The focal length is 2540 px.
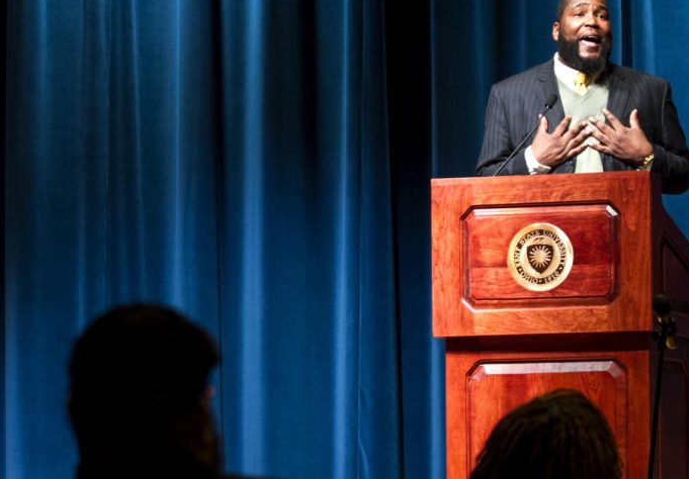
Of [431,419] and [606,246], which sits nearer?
[606,246]

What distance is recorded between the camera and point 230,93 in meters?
11.5

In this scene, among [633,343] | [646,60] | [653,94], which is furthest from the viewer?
[646,60]

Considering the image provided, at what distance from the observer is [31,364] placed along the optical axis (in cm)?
1155

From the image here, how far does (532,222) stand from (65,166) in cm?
544

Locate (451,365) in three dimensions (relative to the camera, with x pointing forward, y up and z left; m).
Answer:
(6.65, -0.33, -0.28)

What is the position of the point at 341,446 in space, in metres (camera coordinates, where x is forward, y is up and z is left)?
(10.98, -0.89, 0.01)

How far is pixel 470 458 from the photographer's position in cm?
661

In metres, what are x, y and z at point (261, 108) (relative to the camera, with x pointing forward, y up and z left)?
(11.37, 0.59, 0.37)

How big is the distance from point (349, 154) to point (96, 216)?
1285 mm

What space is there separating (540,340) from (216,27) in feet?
17.7

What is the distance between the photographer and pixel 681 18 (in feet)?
35.8

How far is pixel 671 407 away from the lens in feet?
23.3

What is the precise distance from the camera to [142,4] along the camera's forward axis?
11.8 metres

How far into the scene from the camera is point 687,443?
765 cm

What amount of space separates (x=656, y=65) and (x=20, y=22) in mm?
2970

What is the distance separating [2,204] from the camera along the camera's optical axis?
1190cm

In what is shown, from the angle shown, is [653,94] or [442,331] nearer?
[442,331]

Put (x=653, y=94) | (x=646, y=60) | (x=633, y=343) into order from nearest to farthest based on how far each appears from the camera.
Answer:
(x=633, y=343) → (x=653, y=94) → (x=646, y=60)

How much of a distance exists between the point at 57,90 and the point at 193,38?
0.70 m

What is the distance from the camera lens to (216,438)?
103 inches

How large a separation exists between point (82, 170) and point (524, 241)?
5411 mm
